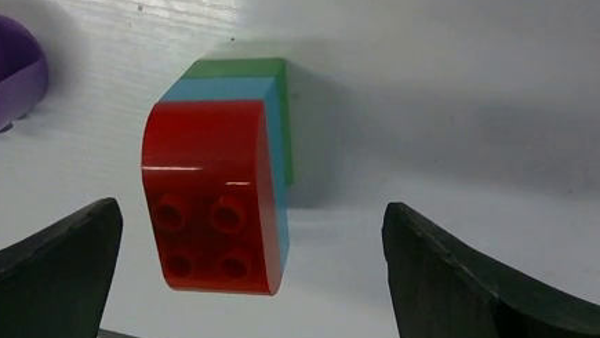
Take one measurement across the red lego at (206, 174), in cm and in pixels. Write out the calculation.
Physical span ≈ 5.6 cm
Endpoints: (199, 101), (218, 291)
Span in the image = √((218 - 199)² + (291 - 101)²) = 191 px
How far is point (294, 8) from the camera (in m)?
0.173
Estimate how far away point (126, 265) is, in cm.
23.4
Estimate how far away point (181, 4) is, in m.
0.179
